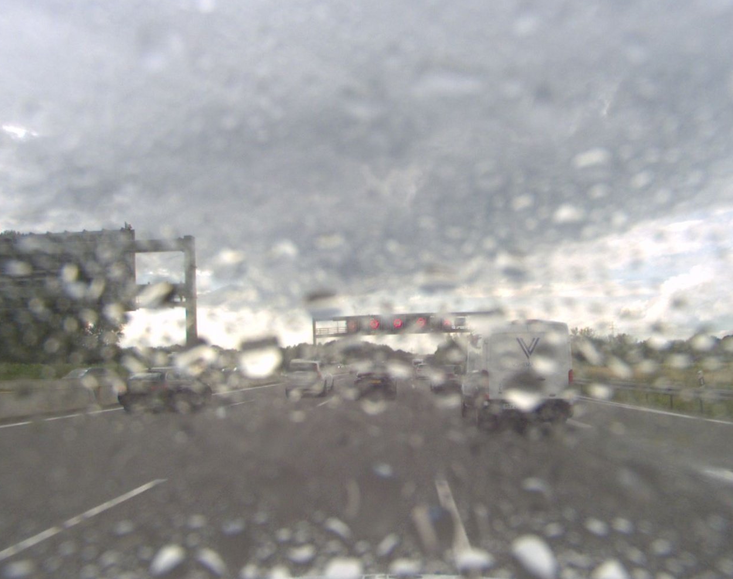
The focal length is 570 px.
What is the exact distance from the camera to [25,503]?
6.23 meters

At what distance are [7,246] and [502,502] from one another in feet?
136

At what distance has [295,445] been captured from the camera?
10.6m

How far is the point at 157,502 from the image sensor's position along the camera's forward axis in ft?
20.4

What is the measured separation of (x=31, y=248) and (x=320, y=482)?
3800 centimetres

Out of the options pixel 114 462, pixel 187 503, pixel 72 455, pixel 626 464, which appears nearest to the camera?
pixel 187 503

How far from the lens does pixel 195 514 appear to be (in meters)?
5.64

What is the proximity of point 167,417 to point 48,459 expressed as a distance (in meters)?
7.98

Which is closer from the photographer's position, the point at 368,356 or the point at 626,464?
the point at 626,464

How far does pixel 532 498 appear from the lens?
242 inches

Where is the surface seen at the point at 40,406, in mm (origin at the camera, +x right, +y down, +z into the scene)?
(-10501, 3746, 18004)

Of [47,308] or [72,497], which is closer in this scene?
[72,497]

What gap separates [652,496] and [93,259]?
128 ft

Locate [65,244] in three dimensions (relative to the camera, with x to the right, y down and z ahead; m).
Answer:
(-19.80, -2.74, 38.00)

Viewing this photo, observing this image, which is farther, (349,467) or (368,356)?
(368,356)

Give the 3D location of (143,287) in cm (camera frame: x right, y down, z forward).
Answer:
(-1453, -3, 3739)

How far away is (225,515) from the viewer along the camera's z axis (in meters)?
5.60

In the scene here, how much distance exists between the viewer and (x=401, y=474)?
25.1ft

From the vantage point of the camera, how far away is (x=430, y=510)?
579 centimetres

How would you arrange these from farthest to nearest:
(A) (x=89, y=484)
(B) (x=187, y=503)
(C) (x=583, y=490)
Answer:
(A) (x=89, y=484) → (C) (x=583, y=490) → (B) (x=187, y=503)

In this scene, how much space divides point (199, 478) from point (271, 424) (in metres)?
7.20

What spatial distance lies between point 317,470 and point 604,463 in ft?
14.1

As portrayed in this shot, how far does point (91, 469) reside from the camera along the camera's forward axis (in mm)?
8341
